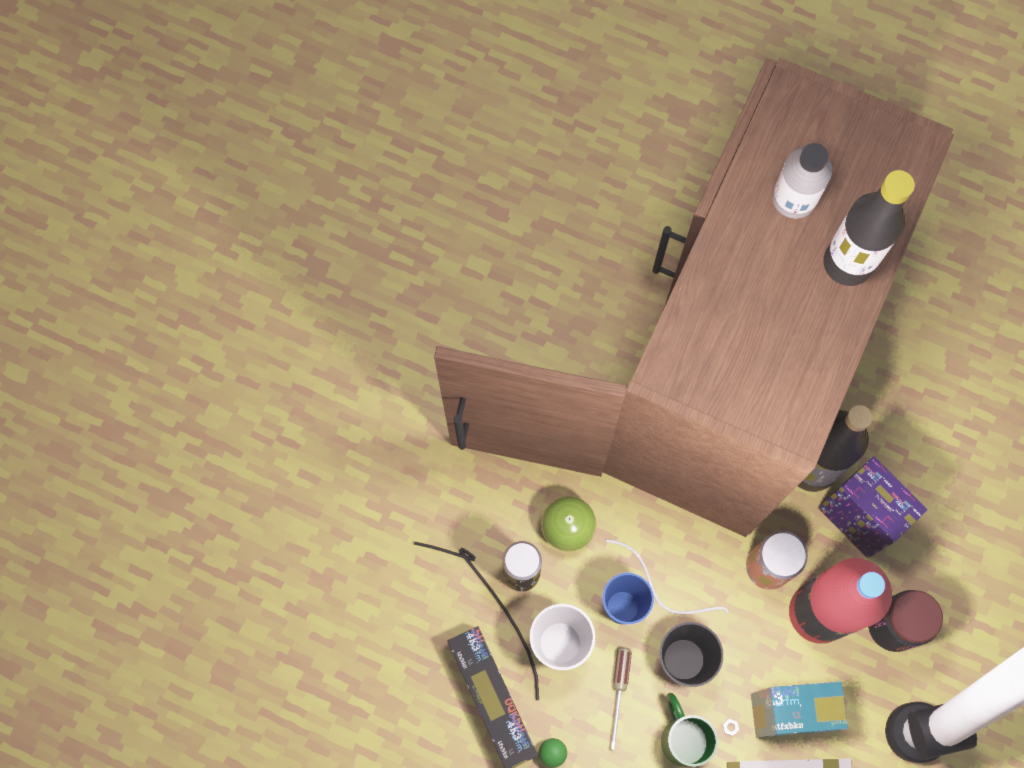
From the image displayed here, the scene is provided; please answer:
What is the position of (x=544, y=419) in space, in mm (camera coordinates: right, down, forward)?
(41, 45, 1830)

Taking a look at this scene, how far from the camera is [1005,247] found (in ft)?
7.165

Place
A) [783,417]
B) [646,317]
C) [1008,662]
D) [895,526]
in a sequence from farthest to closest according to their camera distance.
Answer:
1. [646,317]
2. [895,526]
3. [783,417]
4. [1008,662]

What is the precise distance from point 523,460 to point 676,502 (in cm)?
23.0

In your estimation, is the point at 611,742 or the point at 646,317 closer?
the point at 611,742

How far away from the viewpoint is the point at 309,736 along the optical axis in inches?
78.58

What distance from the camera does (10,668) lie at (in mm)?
2021

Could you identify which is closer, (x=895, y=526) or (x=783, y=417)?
(x=783, y=417)

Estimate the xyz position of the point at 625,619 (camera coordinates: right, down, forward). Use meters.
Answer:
(0.161, 0.334, 2.034)

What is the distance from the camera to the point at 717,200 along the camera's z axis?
5.601 feet

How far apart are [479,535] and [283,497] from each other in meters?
0.291

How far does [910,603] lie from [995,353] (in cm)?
44.7

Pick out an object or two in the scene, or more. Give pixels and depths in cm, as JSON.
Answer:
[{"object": "box", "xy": [492, 698], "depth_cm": 196.9}]

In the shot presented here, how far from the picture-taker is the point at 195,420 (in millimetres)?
2115

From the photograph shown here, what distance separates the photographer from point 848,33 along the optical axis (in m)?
2.279

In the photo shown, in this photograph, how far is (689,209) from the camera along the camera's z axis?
2.201 metres

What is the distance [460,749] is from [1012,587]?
81.8cm

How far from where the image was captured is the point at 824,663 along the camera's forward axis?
202.1cm
